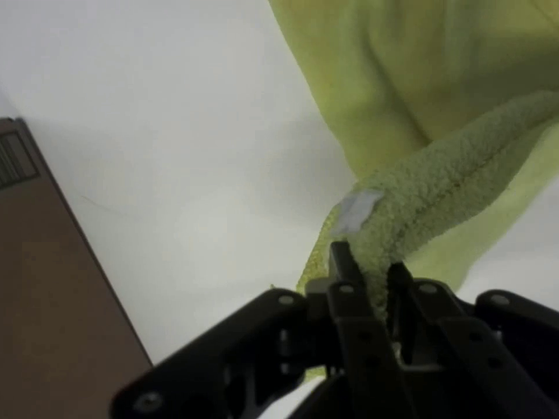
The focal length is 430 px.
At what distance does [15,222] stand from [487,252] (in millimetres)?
326

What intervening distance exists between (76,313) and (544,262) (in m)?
0.333

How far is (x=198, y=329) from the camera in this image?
36.0 cm

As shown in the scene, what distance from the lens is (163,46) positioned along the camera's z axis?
0.929ft

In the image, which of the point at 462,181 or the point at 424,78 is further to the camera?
the point at 424,78

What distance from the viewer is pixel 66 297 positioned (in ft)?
1.088

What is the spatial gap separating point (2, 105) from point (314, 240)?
27.1cm

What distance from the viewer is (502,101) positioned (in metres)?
0.231

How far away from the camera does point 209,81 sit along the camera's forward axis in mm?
283

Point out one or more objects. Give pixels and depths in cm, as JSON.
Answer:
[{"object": "small white tag", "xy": [356, 210], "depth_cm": 17.0}]

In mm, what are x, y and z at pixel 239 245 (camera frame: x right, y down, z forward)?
(-30, 27, 319)

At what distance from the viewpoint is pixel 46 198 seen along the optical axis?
1.121ft

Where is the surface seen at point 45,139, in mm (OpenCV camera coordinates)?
(-187, -56, 344)

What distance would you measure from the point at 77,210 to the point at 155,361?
0.152 m

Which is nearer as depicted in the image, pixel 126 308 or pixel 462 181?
pixel 462 181

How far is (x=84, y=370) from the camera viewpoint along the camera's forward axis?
32.8 cm

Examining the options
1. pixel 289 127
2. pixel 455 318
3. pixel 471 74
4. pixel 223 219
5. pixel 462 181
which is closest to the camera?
pixel 455 318

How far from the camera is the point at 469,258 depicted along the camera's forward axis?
270mm
